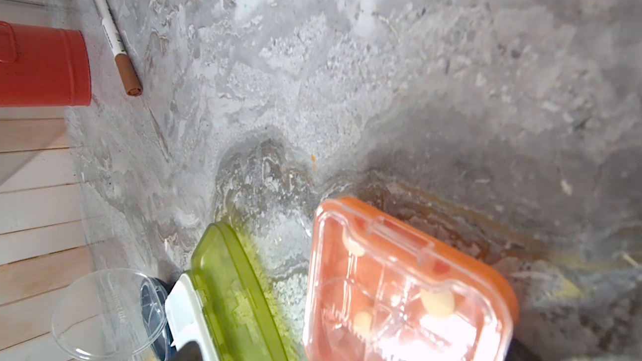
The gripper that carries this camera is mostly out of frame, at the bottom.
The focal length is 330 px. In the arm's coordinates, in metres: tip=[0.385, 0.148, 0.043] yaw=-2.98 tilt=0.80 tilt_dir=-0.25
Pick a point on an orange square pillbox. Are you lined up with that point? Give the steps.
Orange square pillbox: pixel (407, 325)
Spot straight below the gripper: (384, 338)
Offset right in the image: about 0.008 m
Offset up in the image: about 0.008 m
Image right, in the arm's axes = (cos(yaw), sin(yaw)) = (cos(-2.98), sin(-2.98)) = (-0.987, -0.161)
Image up, in the arm's axes = (-sin(yaw), cos(yaw)) = (0.161, -0.987)
Move = offset right * image right + offset up * image up = 0.008 * (-0.987, -0.161) + 0.008 * (0.161, -0.987) = (-0.007, -0.009) m
Target = tip + move = (0.385, 0.148) + (-0.007, -0.009) = (0.378, 0.139) m
Distance to move = sqrt((-0.007)^2 + (-0.009)^2) = 0.011 m
Lined up (within 0.02 m)? 0.011 < 0.02, so yes
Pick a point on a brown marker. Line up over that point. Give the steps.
Brown marker: pixel (116, 40)
Spot straight below the gripper: (384, 338)
Offset right in the image: about -0.314 m
Offset up in the image: about 0.121 m
Image right, in the arm's axes = (cos(yaw), sin(yaw)) = (cos(-2.98), sin(-2.98)) = (-0.987, -0.161)
Image up, in the arm's axes = (-sin(yaw), cos(yaw)) = (0.161, -0.987)
Move = offset right * image right + offset up * image up = -0.314 * (-0.987, -0.161) + 0.121 * (0.161, -0.987) = (0.329, -0.069) m
Target = tip + move = (0.385, 0.148) + (0.329, -0.069) = (0.714, 0.079) m
Distance to move = sqrt(0.329^2 + (-0.069)^2) = 0.336 m
Lined up already (within 0.02 m)? 0.336 >= 0.02, so no
